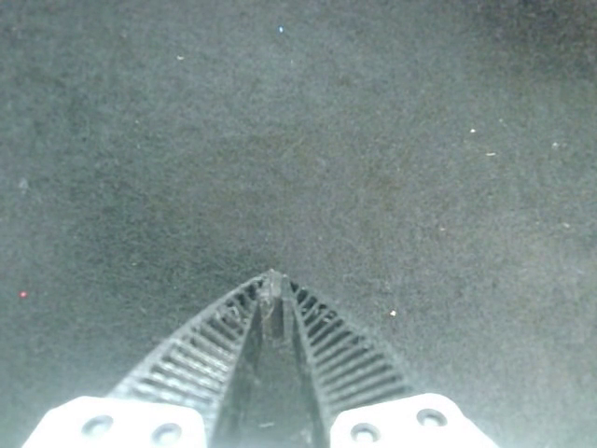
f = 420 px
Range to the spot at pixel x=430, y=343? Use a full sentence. The spot at pixel x=430, y=343 is at a depth of 178 mm.
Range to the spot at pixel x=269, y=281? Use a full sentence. The spot at pixel x=269, y=281 is at a depth of 128 mm.
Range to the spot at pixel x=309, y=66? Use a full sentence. The spot at pixel x=309, y=66 is at a depth of 182 mm.
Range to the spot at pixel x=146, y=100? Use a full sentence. The spot at pixel x=146, y=100 is at a depth of 178 mm.
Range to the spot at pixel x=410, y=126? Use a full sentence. The spot at pixel x=410, y=126 is at a depth of 187 mm.
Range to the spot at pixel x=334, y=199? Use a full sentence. The spot at pixel x=334, y=199 is at a depth of 181 mm.
